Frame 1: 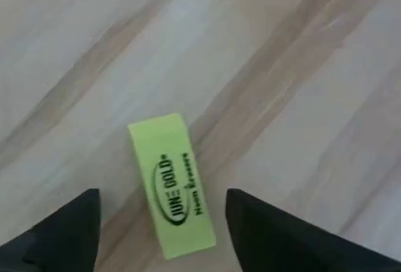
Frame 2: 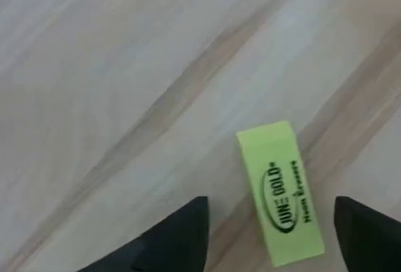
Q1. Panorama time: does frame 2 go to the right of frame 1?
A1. no

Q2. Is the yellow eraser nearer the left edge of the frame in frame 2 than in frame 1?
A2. no

